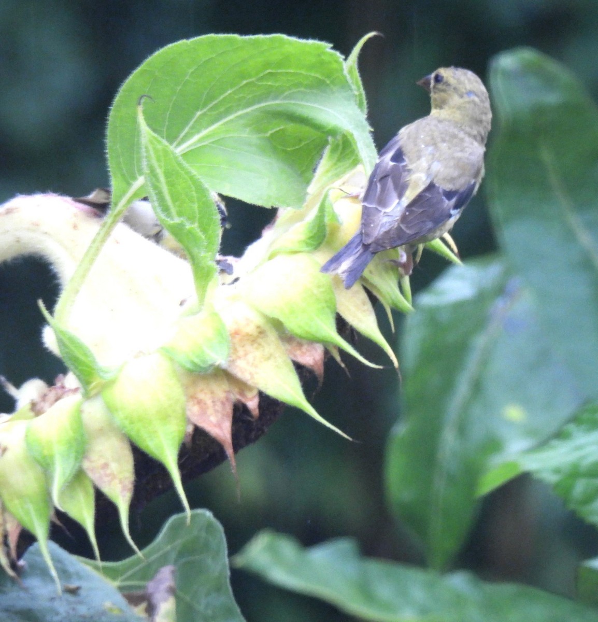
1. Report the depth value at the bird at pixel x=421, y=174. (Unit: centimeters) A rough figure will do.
79cm.
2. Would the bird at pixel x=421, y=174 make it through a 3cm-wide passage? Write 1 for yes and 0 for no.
0
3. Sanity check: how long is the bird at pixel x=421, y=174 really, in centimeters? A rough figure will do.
12cm.
